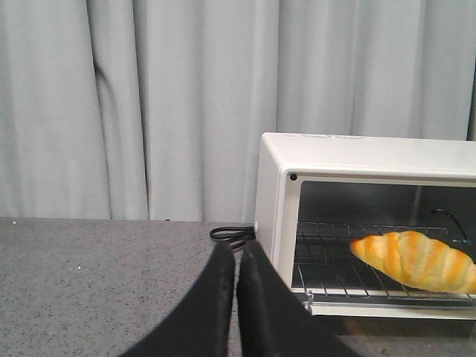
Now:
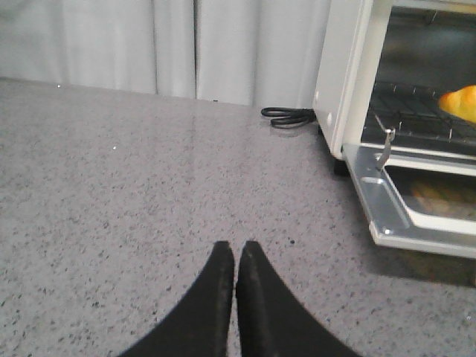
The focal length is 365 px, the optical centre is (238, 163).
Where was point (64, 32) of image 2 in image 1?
[19, 170]
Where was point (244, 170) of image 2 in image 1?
hidden
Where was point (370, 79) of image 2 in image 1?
[291, 243]
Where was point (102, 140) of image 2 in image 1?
[61, 301]
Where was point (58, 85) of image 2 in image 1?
[14, 219]
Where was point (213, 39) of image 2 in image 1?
[162, 169]
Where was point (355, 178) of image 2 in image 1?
hidden
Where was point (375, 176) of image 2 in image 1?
hidden
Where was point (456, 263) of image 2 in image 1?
out of view
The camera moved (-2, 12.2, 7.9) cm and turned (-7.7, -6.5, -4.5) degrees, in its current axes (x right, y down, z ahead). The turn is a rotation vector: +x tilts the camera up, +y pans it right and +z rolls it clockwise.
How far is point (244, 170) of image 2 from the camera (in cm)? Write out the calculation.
Match in image 1: hidden, so can't triangulate
Estimated depth ≈ 40.1 cm
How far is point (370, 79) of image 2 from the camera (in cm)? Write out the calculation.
Match in image 1: (291, 243)
Lens distortion: small
With the camera's turn undone = (291, 243) rotated by (7.7, 6.5, 4.5) degrees = (328, 199)
Disparity in y = 199 - 79 = 120 px
Pixels from centre = 199 - 163 = 36 px
Depth = (focal length · move down - pixels from centre · move ahead) / disparity = (365 · 12.2 - 36 · 7.9) / 120 = (4453 - 284.4) / 120 = 4168.6 / 120 = 34.7 cm
